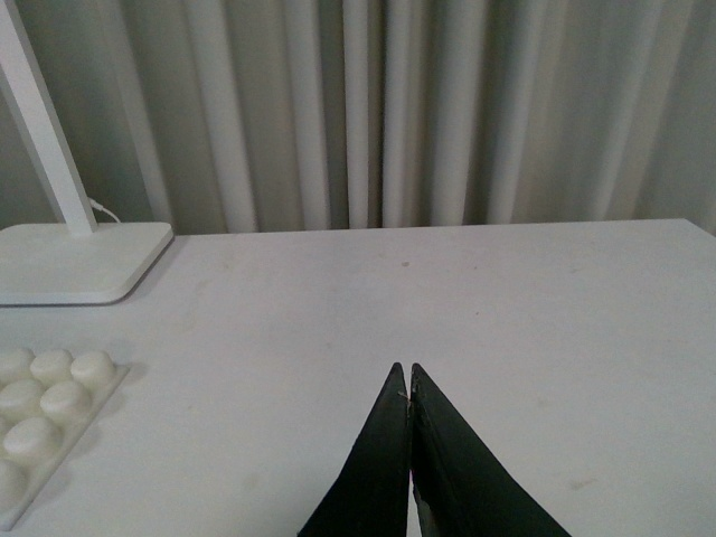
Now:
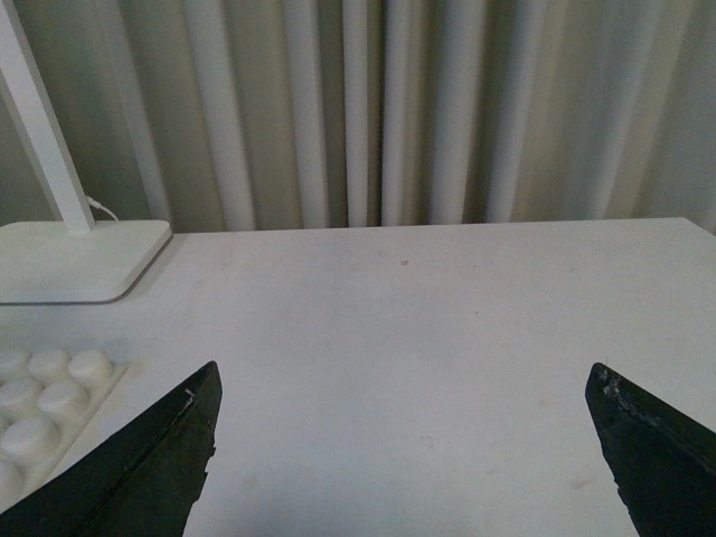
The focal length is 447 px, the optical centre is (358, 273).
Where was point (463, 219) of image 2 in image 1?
[464, 221]
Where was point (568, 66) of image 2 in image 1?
[569, 68]
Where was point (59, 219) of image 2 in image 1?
[62, 222]
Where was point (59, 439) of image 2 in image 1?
[62, 440]
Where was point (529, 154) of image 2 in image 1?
[530, 156]
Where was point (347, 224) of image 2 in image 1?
[348, 225]
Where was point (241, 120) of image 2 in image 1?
[242, 122]
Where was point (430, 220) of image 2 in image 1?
[430, 222]
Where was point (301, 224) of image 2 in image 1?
[302, 225]
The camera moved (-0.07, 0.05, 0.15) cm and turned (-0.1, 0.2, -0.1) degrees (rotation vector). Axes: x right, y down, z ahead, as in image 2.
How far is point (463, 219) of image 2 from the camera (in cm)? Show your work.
Same point in image 1: (464, 221)
Lens distortion: small
Corrected for the turn = (464, 221) rotated by (0.1, -0.2, 0.1) degrees = (462, 220)
Parallax in x = 462 - 463 = -1 px, too small to triangulate
Estimated depth ≈ 63.7 cm
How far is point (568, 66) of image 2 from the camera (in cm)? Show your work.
Same point in image 1: (569, 68)
Lens distortion: small
Corrected for the turn = (569, 68) rotated by (0.1, -0.2, 0.1) degrees = (568, 68)
Parallax in y = 68 - 66 = 2 px, too small to triangulate
Estimated depth ≈ 55.4 cm
